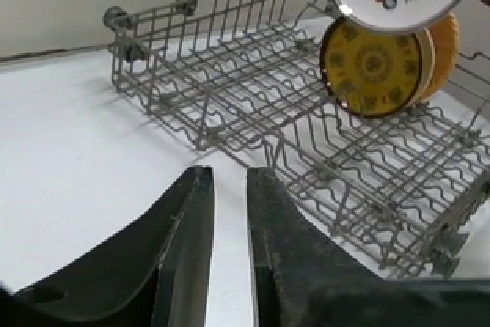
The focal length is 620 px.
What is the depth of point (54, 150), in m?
0.66
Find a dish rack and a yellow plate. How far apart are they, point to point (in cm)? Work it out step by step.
Dish rack: at (220, 65), depth ≈ 86.7 cm
Yellow plate: at (377, 73), depth ≈ 82.0 cm
Offset in the image plane ≈ 21.2 cm
Depth offset = 86.7 - 82.0 = 4.7 cm
Distance = sqrt(offset in the image plane^2 + depth offset^2) = sqrt(21.2^2 + 4.7^2) = 21.7 cm
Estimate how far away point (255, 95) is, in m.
0.82
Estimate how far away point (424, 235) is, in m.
0.59
